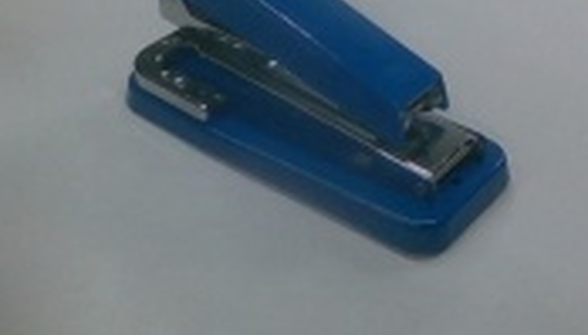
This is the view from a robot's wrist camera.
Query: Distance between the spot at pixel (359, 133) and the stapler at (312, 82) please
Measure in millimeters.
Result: 20 mm
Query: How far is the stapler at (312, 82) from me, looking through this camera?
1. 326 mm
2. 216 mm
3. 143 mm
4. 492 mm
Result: 2
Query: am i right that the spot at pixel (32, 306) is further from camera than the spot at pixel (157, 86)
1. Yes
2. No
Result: 2
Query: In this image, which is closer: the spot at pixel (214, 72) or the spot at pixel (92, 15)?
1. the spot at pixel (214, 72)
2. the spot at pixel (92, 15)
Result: 1
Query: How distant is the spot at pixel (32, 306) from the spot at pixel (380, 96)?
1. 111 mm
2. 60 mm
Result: 1
